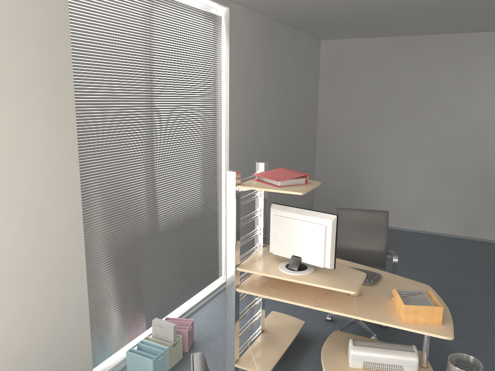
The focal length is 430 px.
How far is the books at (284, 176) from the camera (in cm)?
300.6
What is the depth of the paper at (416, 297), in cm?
270.7
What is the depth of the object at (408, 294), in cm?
278.2
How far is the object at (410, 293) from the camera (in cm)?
280.5
